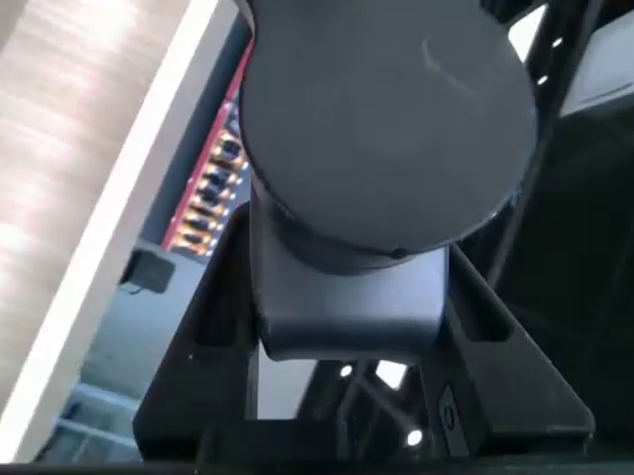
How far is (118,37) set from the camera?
59.4 cm

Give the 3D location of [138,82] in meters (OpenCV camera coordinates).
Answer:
(-0.260, -0.225, 0.600)

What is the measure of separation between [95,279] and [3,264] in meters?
0.19

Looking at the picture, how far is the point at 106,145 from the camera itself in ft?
1.91

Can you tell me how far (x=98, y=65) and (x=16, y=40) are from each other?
0.355 ft

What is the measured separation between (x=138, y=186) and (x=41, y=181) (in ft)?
0.66

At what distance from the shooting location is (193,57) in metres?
0.48

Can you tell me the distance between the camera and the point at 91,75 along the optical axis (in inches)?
22.88

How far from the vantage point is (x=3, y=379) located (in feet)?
1.77

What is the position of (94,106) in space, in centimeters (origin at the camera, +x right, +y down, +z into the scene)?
(-31.5, -18.6, 58.1)

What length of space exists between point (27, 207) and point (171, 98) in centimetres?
27.1

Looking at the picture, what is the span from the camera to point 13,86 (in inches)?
21.63

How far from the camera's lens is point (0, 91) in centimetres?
54.5

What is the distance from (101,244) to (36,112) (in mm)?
253

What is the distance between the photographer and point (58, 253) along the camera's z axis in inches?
22.07

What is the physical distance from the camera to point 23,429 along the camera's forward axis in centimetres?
43.9

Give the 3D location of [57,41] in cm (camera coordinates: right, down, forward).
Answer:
(-36.4, -27.5, 56.9)
